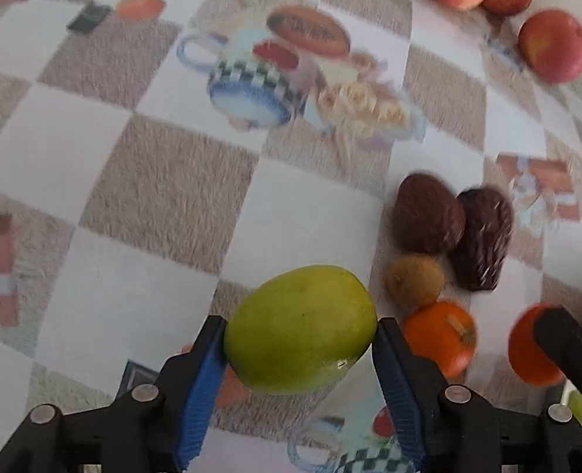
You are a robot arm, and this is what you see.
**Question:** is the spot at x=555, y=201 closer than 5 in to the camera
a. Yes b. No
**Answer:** b

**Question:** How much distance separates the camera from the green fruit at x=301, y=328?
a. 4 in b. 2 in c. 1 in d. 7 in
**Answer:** a

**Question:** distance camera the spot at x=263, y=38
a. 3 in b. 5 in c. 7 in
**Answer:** c

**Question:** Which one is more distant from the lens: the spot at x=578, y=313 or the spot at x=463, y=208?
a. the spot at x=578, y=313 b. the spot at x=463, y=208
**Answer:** a

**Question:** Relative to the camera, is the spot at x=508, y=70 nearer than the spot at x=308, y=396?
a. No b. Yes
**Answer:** a

